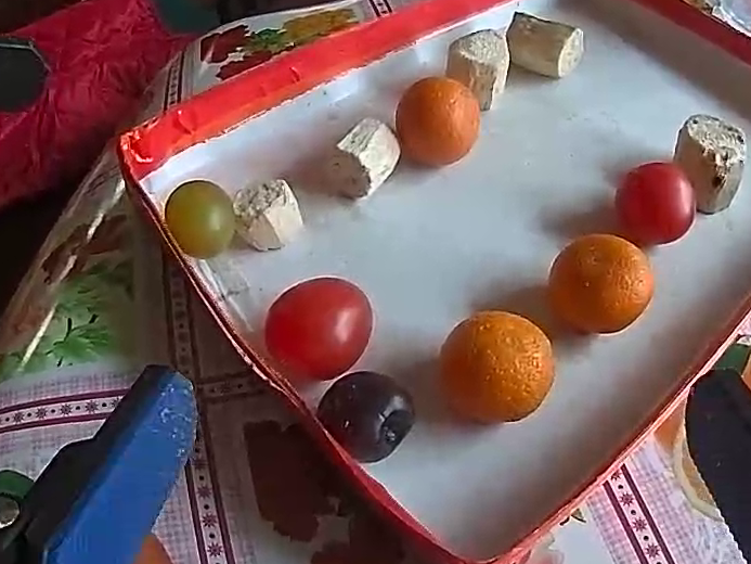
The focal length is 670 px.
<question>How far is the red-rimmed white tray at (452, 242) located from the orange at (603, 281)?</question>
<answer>6.5 cm</answer>
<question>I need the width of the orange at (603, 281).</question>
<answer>3.5 cm</answer>
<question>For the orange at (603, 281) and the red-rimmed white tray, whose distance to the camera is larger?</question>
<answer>the red-rimmed white tray</answer>
